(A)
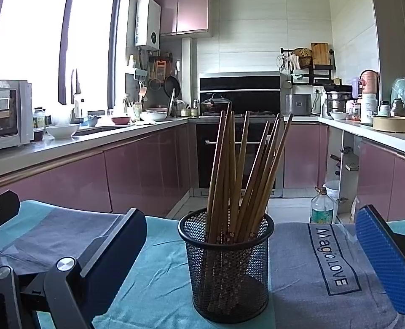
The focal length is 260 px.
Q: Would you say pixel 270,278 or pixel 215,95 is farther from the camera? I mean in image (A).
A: Pixel 215,95.
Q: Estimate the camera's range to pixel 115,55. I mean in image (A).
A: 2.19 meters.
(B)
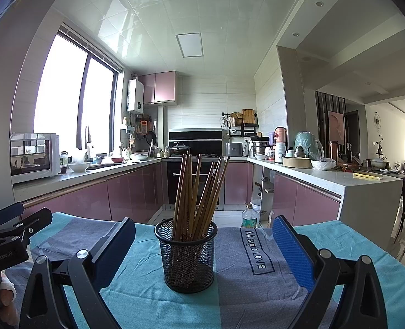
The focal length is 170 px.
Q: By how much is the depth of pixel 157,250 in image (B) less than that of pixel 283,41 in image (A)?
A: 2.15 meters.
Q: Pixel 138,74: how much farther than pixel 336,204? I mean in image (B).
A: 1.95 meters.
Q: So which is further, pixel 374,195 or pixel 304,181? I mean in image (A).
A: Pixel 304,181.
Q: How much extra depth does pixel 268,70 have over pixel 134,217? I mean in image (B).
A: 0.47 meters.
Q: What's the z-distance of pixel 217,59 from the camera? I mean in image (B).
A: 2.09 meters.
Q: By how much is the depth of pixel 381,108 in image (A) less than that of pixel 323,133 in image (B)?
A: 1.27 meters.
